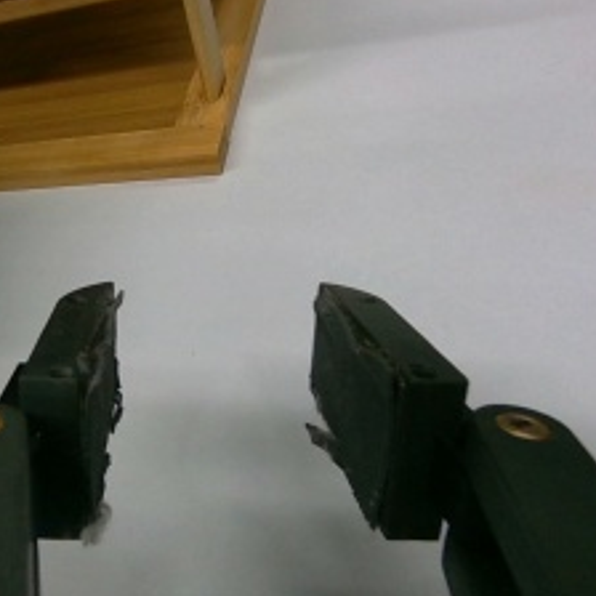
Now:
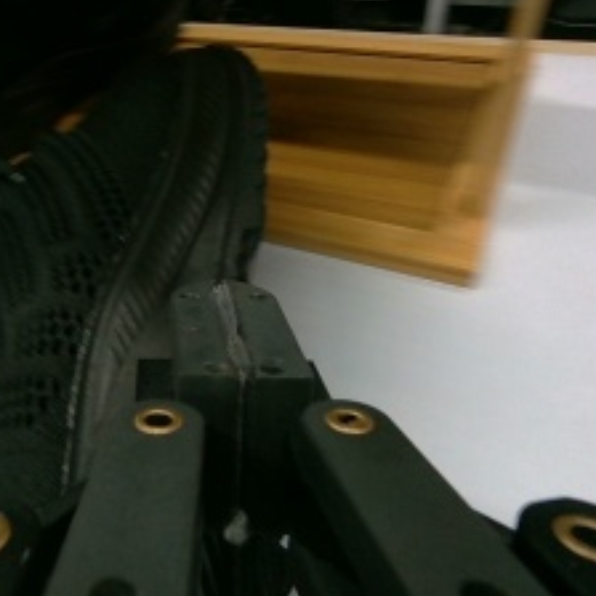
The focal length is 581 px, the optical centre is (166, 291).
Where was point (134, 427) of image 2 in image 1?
on the gripper
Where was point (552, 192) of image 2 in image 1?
[298, 56]
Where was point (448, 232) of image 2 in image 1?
[190, 123]
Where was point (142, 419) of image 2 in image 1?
on the gripper
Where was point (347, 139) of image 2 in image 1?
[94, 62]
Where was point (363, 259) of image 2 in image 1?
[107, 177]
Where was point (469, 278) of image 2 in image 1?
[213, 163]
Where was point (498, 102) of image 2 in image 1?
out of view
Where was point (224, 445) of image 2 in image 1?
on the gripper
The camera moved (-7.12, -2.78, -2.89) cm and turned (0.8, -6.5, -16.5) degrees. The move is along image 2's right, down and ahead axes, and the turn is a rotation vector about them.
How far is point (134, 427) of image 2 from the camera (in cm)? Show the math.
In image 1: it moves with the camera, so can't triangulate
Depth: about 7.1 cm
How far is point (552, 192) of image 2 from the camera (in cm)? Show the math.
In image 1: (298, 56)
Lens distortion: small
Without the rotation = (298, 56) rotated by (-0.8, 6.5, 16.5) degrees = (431, 115)
Disparity in x = 431 - 552 = -121 px
Pixels from centre = 431 - 166 = 265 px
Depth = (focal length * move right - pixels from centre * move ahead) / disparity = (581 * (-7.12) - 265 * (-2.89)) / (-121) = (-4136.72 - (-765.85)) / (-121) = -3370.87 / (-121) = 27.9 cm
